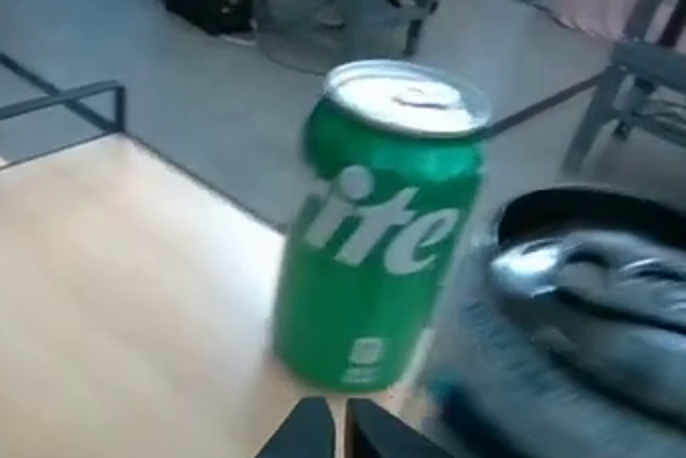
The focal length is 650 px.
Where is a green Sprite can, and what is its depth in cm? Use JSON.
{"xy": [399, 119], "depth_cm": 20.3}
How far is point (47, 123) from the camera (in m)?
2.357
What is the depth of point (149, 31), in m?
3.098
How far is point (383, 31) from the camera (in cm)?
330.7
